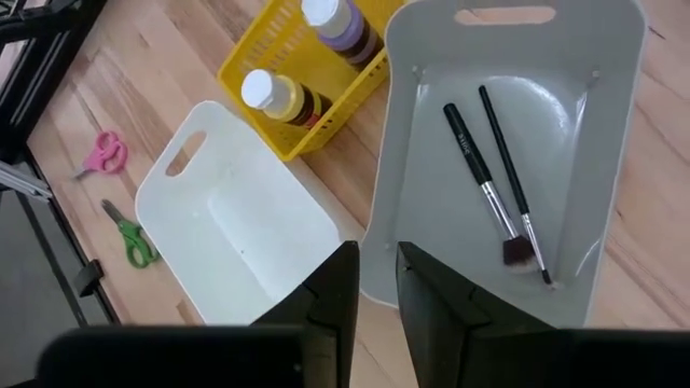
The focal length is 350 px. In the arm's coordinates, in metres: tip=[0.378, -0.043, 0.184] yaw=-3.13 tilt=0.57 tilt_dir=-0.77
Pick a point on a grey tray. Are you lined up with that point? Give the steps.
Grey tray: at (431, 217)
Where the gripper would land: (456, 226)
Gap right in the image ~ -0.020 m
Gap up in the image ~ 0.008 m
Image right, in the arm's axes = (cos(yaw), sin(yaw)) = (cos(-3.13), sin(-3.13)) = (-1.000, -0.012)
Image up, in the arm's axes = (-sin(yaw), cos(yaw)) = (0.012, -1.000)
Move = gap right * image right + gap up * image up = -0.020 * (-1.000, -0.012) + 0.008 * (0.012, -1.000) = (0.020, -0.008) m
Goal = tip + move = (0.378, -0.043) + (0.020, -0.008) = (0.398, -0.051) m
Distance to move = sqrt(0.020**2 + (-0.008)**2) = 0.022 m
Lined up (within 0.02 m)? 0.022 >= 0.02, so no
